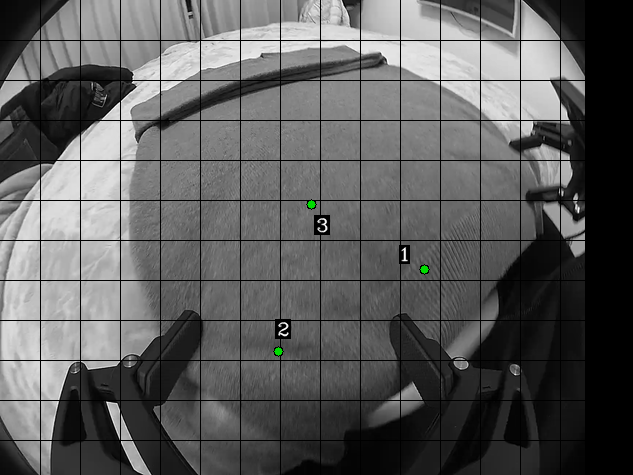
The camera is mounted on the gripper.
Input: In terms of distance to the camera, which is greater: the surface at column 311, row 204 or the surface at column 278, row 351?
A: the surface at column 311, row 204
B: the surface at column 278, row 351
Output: A
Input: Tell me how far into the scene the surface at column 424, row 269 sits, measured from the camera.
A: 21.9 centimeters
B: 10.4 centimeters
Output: B
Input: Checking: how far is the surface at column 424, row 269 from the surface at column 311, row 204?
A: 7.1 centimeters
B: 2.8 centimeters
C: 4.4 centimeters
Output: A
